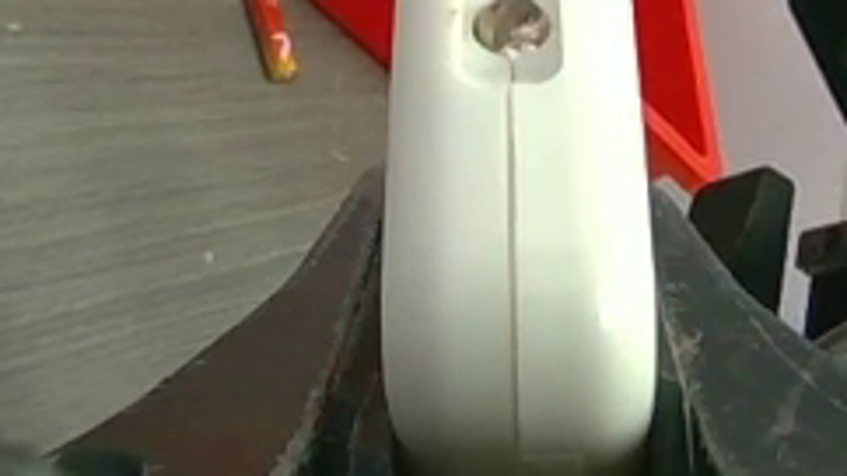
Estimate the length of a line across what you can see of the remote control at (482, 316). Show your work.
Actual size ≈ 1.7 cm
Edge pixels: (383, 316), (656, 316)
Size in pixels = 656 - 383 = 273 px
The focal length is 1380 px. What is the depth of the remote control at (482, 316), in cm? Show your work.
Depth = focal length · actual size / size in pixels = 1380 · 1.7 / 273 = 8.6 cm
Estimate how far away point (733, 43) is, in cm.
79.6
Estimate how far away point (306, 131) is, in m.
0.506
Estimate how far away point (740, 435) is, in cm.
8.4
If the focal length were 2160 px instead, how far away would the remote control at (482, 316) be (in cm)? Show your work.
Depth = focal length · actual size / size in pixels = 2160 · 1.7 / 273 = 13.5 cm
